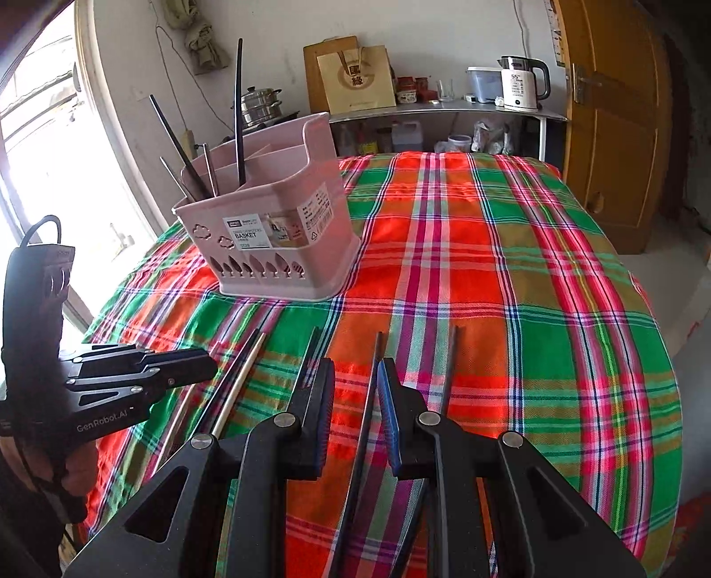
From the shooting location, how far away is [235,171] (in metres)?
0.210

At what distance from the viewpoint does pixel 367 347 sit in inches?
7.46

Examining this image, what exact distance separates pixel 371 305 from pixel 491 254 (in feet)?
0.400

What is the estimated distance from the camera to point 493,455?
0.064m

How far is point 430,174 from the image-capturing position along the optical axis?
37.9 cm

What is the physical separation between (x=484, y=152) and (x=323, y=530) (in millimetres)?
1518

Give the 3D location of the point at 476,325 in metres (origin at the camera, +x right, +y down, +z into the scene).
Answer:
(0.086, 0.019, 0.179)

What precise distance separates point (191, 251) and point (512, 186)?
1.597 ft

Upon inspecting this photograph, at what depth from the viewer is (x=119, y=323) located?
29.0cm

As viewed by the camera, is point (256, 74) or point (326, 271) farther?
point (256, 74)

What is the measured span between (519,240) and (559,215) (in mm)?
95

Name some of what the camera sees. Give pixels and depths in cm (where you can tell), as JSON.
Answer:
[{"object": "kettle", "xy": [520, 85]}, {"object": "metal shelf", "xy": [445, 109], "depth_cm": 80.7}, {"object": "wooden door", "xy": [613, 125]}, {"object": "window", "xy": [40, 147]}, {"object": "pot", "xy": [260, 105], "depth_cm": 105.2}, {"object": "dark chopstick", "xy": [371, 400]}]

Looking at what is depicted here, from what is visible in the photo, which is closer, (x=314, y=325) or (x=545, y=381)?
(x=545, y=381)

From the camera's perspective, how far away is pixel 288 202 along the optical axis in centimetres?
17.3

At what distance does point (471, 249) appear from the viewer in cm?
23.7

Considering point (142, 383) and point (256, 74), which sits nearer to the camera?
point (142, 383)

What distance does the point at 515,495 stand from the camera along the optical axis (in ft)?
0.146

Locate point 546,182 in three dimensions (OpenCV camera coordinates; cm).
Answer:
(29.4, -17.8, 31.3)
